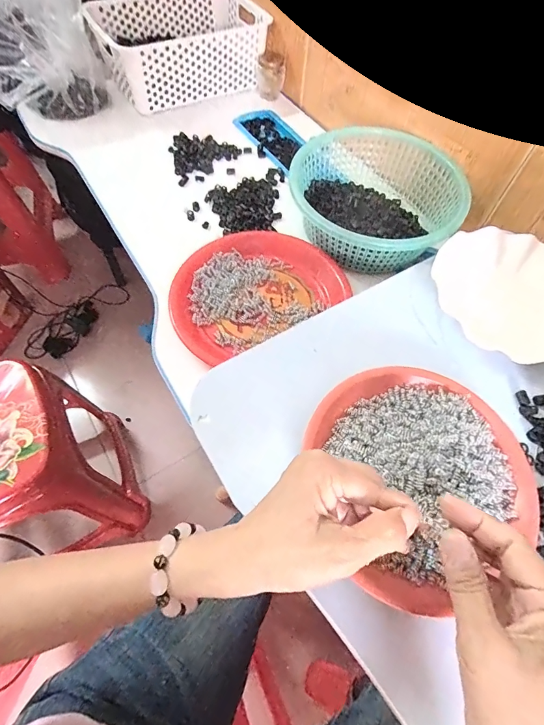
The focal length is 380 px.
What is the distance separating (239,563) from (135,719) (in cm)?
26.6

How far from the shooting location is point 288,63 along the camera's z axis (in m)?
0.698

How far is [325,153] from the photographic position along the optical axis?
563 millimetres

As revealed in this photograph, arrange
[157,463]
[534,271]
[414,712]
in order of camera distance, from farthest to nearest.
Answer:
[157,463]
[534,271]
[414,712]

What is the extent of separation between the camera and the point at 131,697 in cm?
36.6

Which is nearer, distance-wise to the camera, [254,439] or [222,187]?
[254,439]

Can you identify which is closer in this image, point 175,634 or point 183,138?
point 175,634

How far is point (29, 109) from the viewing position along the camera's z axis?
655 millimetres

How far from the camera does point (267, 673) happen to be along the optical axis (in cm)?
67.8

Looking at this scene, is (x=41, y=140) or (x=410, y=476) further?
(x=41, y=140)

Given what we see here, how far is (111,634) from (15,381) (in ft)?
1.401

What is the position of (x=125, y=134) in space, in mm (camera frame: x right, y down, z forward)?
(-264, -413, 684)

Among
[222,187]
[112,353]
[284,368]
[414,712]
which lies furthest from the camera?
[112,353]

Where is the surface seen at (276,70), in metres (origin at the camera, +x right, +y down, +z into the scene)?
(0.008, -0.548, 0.706)

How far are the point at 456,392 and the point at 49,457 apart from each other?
594 mm

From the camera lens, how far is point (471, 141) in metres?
0.504

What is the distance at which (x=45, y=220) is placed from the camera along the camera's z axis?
126.1 cm

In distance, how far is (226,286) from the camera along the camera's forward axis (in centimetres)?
50.7

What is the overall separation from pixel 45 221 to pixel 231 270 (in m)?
1.072

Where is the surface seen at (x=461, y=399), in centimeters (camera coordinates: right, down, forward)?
(17.6, 3.4, 35.5)

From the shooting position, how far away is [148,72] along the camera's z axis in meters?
0.627

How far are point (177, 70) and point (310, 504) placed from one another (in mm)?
745

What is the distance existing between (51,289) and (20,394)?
0.637 metres
